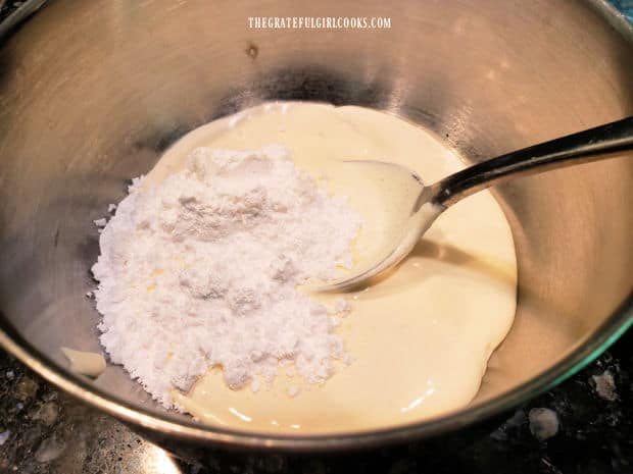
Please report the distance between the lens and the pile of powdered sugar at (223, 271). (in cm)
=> Around 20.3cm.
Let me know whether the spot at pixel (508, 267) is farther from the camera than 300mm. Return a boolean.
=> False
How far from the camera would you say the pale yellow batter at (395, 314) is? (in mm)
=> 209mm, roughly.
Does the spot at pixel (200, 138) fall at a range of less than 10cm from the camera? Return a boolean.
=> False
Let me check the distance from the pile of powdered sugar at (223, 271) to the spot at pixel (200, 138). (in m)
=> Roughly 0.069m in a straight line.
